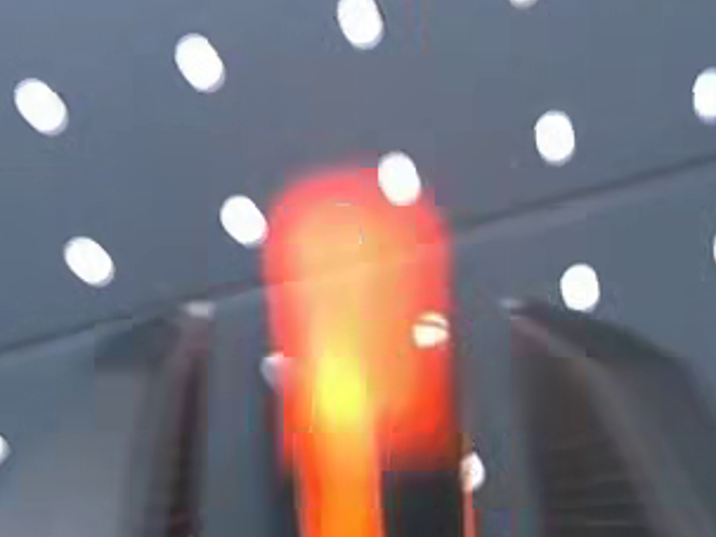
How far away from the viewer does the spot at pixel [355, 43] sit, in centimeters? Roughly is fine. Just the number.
15
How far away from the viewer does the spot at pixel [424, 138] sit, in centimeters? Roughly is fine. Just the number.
15
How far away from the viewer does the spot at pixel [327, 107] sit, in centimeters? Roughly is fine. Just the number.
15
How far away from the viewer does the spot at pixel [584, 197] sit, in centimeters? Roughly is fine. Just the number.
16
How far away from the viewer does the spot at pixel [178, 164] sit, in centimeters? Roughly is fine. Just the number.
15
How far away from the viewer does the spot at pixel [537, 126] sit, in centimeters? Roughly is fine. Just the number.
15
